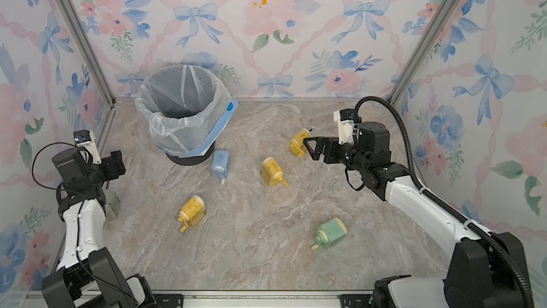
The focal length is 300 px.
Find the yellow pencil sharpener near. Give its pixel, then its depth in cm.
(192, 213), 84.8 cm
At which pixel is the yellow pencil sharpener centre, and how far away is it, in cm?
(271, 172), 93.2 cm
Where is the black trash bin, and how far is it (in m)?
(184, 162), 1.034 m
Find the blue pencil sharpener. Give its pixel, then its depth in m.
(220, 159), 0.959 m
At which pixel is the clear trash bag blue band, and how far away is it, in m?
(189, 106), 1.031 m
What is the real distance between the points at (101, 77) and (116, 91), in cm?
10.5
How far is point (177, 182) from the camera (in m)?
0.992
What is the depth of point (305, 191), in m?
0.974
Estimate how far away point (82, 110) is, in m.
1.067
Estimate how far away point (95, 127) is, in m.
1.176
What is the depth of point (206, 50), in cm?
108.7
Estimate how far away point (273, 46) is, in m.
1.074
